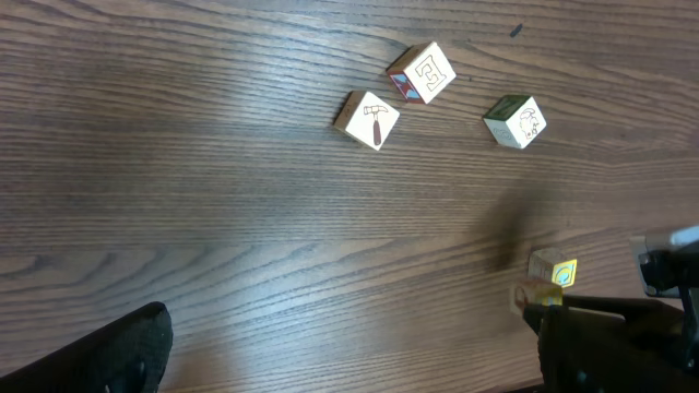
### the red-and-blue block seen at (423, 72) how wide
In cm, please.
3.8 cm

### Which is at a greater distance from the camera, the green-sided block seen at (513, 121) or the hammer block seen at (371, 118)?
The green-sided block

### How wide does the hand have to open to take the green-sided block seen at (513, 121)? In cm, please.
4.1 cm

